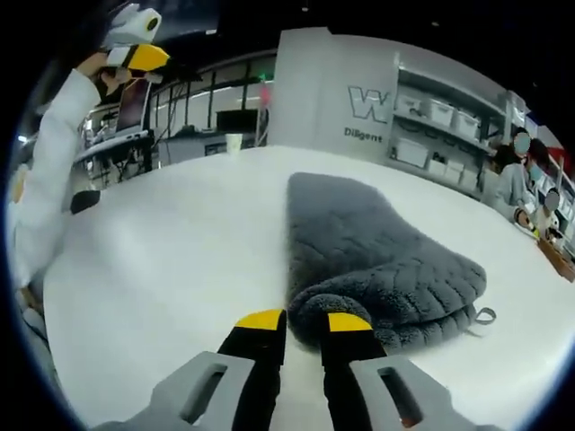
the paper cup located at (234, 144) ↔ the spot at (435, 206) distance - 74 cm
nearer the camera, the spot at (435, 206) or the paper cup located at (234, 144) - the spot at (435, 206)
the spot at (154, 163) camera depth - 245 cm
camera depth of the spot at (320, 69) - 195 cm
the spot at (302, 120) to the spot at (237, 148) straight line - 203 cm
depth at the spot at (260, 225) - 24 cm
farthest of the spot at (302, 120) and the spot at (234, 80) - the spot at (234, 80)
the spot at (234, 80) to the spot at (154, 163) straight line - 234 cm
